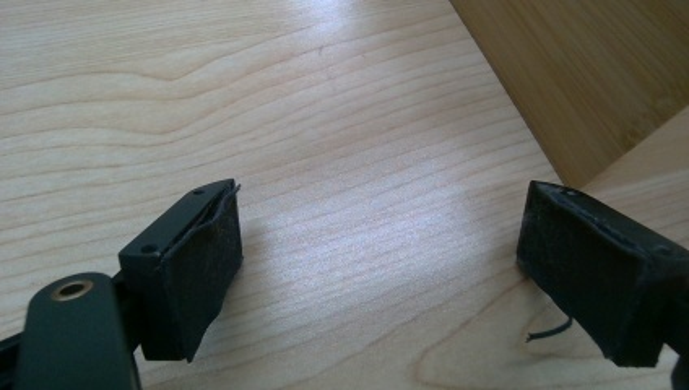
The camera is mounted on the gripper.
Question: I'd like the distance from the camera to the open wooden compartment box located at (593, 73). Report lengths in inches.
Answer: roughly 3.6 in

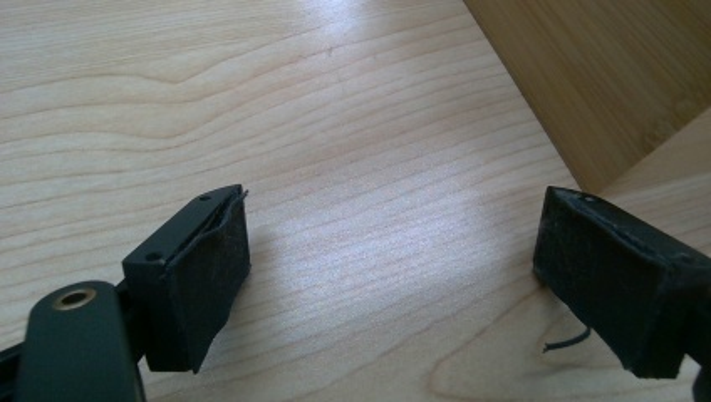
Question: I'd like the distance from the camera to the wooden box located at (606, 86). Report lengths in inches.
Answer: roughly 3.7 in

